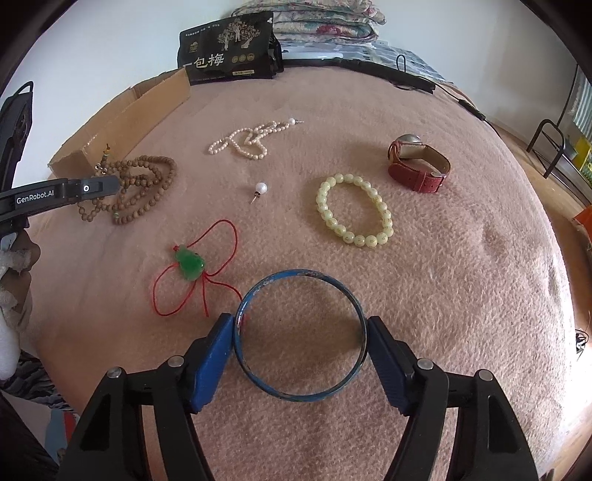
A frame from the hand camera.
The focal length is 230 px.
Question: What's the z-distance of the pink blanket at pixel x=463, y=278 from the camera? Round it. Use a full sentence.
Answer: The pink blanket at pixel x=463, y=278 has a depth from the camera of 13cm.

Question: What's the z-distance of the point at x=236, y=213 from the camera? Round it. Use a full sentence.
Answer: The point at x=236, y=213 has a depth from the camera of 16cm.

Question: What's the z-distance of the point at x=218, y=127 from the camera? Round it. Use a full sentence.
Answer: The point at x=218, y=127 has a depth from the camera of 23cm.

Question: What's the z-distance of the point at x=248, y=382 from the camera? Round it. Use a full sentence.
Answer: The point at x=248, y=382 has a depth from the camera of 11cm.

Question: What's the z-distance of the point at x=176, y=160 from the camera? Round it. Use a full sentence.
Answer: The point at x=176, y=160 has a depth from the camera of 20cm.

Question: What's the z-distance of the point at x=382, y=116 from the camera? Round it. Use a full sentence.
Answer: The point at x=382, y=116 has a depth from the camera of 23cm.

